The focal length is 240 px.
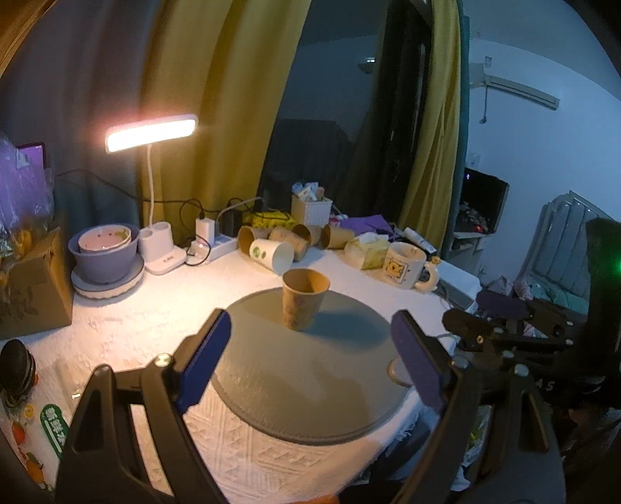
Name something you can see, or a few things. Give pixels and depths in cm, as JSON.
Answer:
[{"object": "round grey mat", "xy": [311, 388], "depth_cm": 27.0}]

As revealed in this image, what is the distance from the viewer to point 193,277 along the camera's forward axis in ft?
1.479

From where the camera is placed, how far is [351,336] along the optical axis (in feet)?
1.214

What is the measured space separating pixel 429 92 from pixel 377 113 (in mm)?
339

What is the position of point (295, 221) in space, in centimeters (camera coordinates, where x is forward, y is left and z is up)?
(70.3, 4.2, 8.6)

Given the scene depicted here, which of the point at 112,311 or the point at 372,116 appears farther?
the point at 372,116

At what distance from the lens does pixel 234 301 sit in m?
0.411

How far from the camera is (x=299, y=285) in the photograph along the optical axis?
1.259 ft

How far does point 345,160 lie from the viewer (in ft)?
3.705

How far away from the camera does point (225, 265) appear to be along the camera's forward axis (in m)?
0.520

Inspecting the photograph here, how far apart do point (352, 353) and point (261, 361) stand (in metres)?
0.138

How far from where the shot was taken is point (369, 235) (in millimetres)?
625

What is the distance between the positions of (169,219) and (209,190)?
120mm

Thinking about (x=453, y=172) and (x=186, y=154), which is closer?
(x=186, y=154)

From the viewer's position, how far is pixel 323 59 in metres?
0.736

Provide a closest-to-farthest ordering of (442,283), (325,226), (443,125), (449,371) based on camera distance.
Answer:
(449,371) → (442,283) → (325,226) → (443,125)

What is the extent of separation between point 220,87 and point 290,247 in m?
0.408

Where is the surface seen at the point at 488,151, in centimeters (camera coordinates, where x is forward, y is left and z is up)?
(158.7, -165.6, 92.3)
